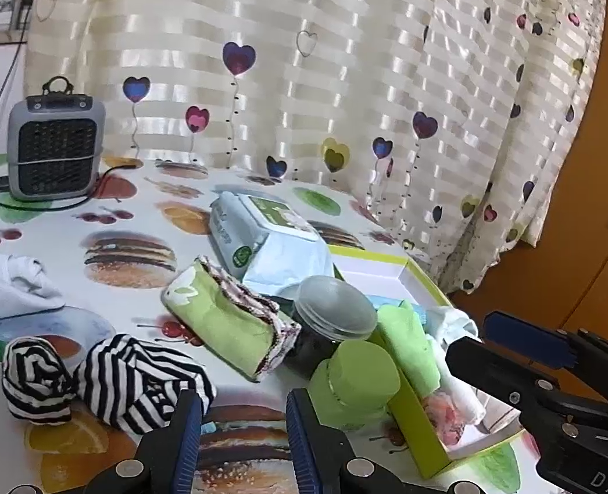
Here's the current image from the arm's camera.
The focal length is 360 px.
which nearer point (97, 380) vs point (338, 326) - Point (97, 380).
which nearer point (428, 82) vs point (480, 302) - Point (428, 82).
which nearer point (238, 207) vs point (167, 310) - Point (167, 310).
